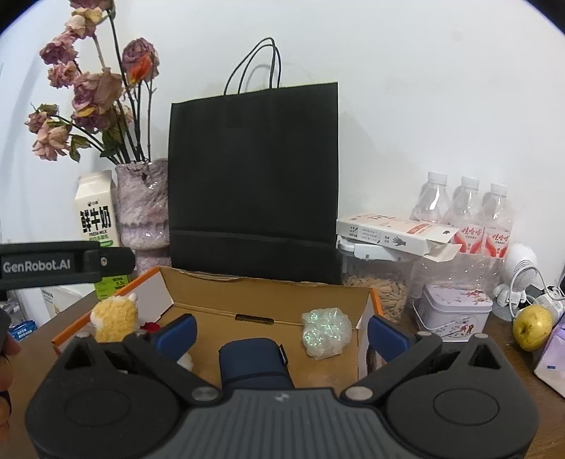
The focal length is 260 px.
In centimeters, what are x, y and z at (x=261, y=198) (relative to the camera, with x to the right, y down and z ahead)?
(-2.9, -7.3, 33.4)

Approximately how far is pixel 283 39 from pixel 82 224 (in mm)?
478

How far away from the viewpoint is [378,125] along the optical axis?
0.364m

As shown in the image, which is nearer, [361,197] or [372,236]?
[372,236]

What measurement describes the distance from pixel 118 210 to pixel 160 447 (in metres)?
0.455

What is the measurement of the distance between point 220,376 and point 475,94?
1.884 feet

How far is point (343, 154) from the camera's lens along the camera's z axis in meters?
0.396

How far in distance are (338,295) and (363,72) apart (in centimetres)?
35.5

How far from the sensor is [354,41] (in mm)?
318

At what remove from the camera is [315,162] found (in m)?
0.296

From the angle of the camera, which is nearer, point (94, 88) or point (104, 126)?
point (94, 88)

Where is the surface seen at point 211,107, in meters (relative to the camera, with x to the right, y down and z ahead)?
(-0.100, -0.205, 0.314)

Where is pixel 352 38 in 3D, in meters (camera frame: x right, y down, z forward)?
(0.115, -0.362, 0.316)

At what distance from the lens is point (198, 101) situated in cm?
31.5

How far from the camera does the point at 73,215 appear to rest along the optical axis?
596 millimetres

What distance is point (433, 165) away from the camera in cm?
36.2

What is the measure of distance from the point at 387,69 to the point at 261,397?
46.4 centimetres

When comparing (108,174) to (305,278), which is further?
(108,174)

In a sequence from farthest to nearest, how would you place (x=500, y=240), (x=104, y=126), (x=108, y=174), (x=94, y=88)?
1. (x=108, y=174)
2. (x=500, y=240)
3. (x=104, y=126)
4. (x=94, y=88)

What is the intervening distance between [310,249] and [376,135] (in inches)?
8.66

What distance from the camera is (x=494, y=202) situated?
328 mm

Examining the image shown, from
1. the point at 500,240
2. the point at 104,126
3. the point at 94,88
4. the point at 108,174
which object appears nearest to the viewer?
the point at 94,88

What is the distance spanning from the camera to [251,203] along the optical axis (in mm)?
340
